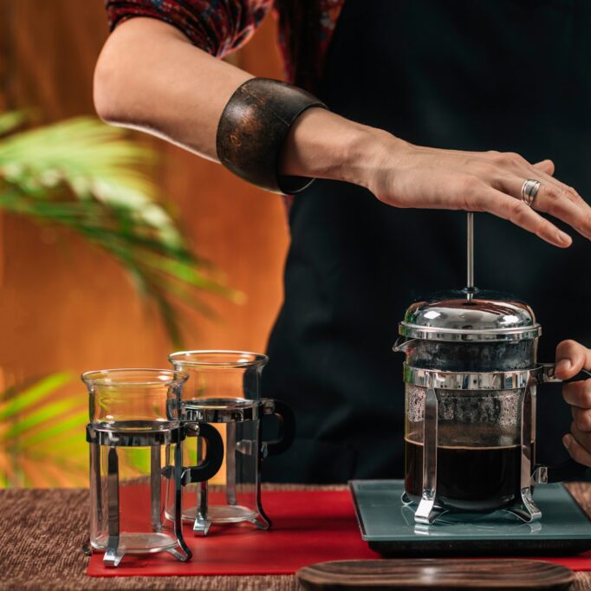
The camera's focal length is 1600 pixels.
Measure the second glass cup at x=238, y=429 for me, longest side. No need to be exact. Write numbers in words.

twelve centimetres

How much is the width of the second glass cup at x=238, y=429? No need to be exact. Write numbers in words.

eight centimetres

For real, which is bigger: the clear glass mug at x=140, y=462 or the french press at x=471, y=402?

the french press

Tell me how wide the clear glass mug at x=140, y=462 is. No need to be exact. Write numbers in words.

nine centimetres

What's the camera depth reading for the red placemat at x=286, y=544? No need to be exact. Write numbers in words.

one hundred thirteen centimetres

